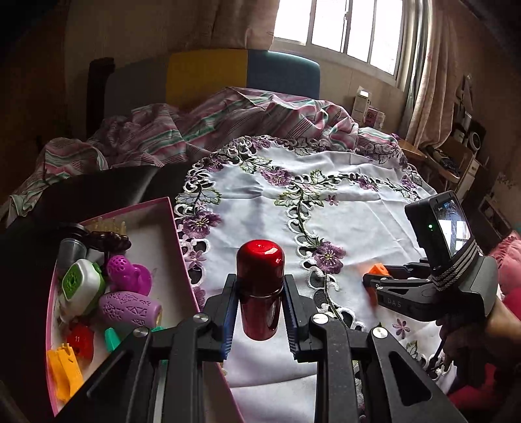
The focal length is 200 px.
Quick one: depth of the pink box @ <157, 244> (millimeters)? 238 mm
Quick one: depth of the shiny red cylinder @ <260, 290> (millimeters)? 99 mm
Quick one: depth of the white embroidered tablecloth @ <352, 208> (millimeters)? 357 mm
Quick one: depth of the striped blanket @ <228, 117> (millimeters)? 591 mm
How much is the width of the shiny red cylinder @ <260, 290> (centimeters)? 2.3 cm
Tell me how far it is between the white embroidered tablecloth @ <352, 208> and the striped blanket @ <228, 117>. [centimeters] 49.4 cm
